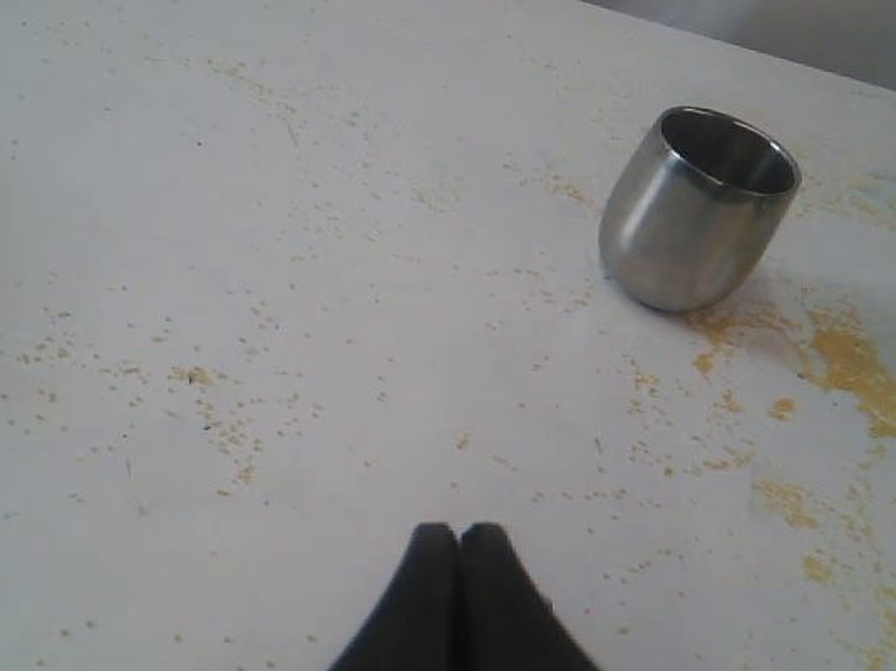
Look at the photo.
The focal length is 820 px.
breadth of the small steel cup at (704, 193):
0.07 m
the small steel cup at (704, 193) depth:
0.33 m
